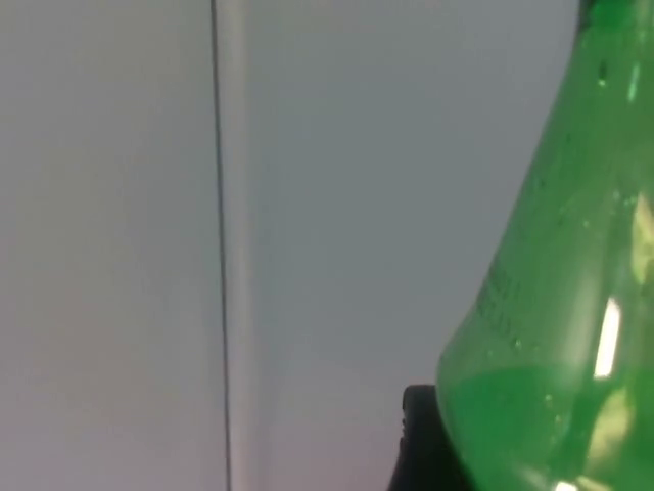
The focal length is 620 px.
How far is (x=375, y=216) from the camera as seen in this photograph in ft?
1.466

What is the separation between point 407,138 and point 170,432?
255 millimetres

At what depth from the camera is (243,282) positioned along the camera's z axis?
43.0 centimetres

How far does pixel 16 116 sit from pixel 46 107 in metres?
0.016

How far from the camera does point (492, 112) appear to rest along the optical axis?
1.305 feet

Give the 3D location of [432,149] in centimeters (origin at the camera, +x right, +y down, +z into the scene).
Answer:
(6.8, -7.1, 41.7)

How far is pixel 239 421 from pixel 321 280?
0.118m

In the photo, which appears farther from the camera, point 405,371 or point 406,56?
point 405,371

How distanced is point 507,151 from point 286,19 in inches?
6.38

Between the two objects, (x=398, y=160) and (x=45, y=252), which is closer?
(x=45, y=252)

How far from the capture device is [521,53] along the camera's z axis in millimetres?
379

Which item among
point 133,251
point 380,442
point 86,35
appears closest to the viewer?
point 86,35

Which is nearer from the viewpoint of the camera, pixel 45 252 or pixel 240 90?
pixel 45 252

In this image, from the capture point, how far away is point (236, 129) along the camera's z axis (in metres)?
0.398

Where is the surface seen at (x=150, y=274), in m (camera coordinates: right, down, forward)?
(-0.113, 0.011, 0.393)

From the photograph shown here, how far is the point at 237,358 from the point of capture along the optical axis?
1.449 ft

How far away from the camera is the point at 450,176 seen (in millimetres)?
420

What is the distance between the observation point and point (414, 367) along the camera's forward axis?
492 millimetres

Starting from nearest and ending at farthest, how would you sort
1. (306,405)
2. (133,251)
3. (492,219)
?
(133,251), (492,219), (306,405)

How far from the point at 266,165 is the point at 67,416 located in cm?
20.0

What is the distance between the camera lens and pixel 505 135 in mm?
401

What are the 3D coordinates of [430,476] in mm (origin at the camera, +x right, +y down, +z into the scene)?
(13, 29, 84)
